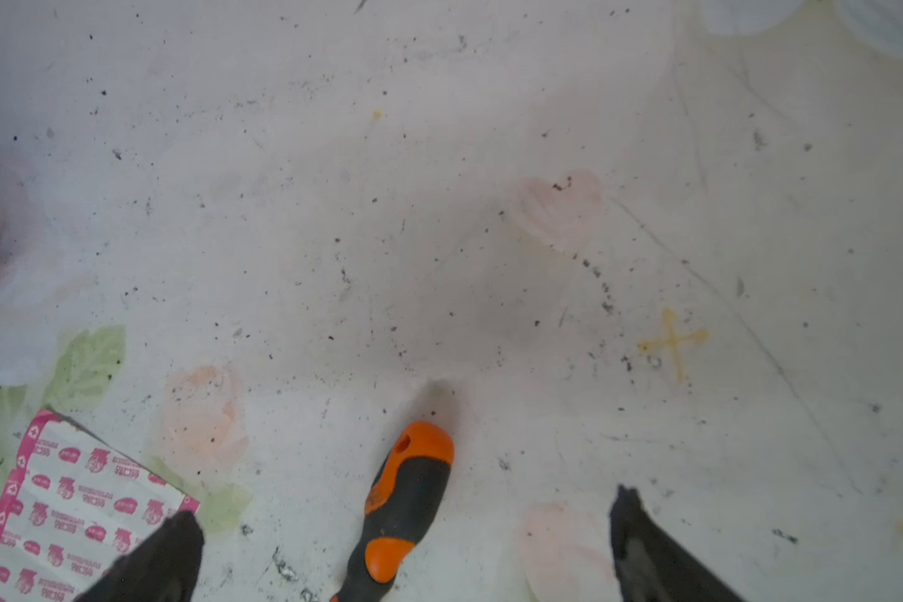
Is the screwdriver near (393,539) within a radius of 4 cm around the gripper fingertips? Return JSON.
Answer:
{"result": false}
